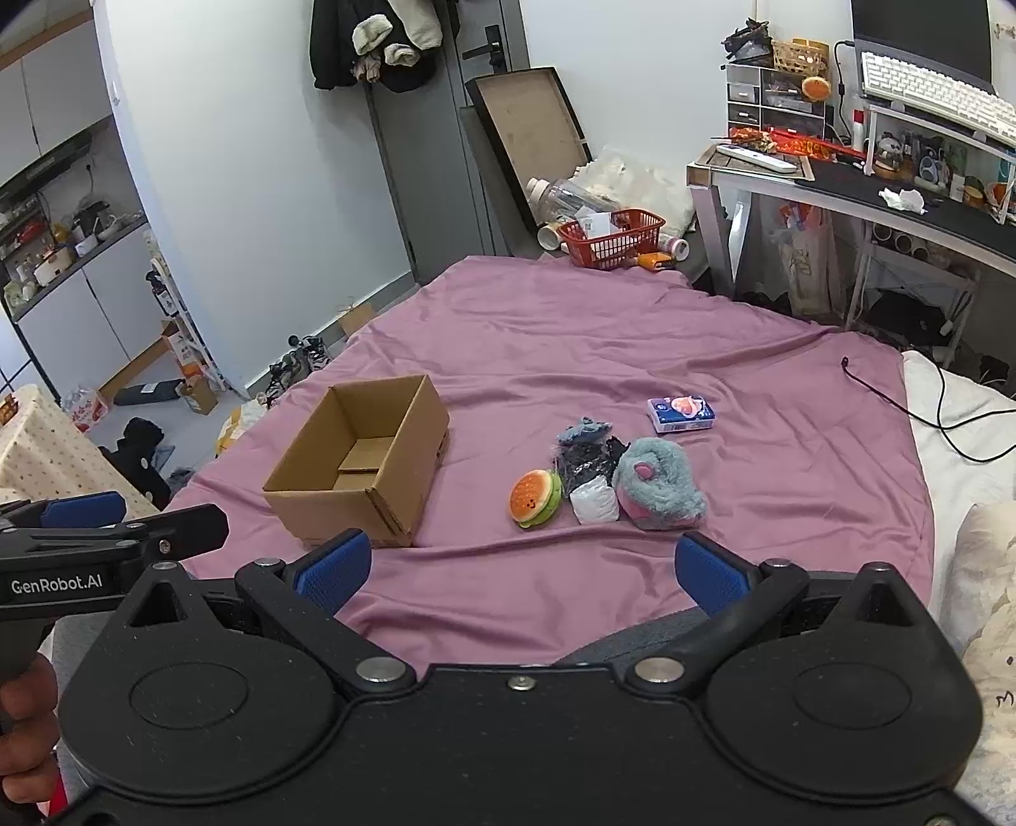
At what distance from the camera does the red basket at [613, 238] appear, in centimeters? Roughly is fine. about 85 centimeters
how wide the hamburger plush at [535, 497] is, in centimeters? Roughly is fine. about 6 centimeters
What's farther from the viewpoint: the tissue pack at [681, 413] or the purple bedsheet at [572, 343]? the purple bedsheet
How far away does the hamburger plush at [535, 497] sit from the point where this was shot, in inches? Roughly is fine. about 18 inches
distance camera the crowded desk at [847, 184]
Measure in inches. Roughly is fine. about 22 inches
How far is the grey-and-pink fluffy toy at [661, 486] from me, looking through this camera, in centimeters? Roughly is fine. about 42 centimeters
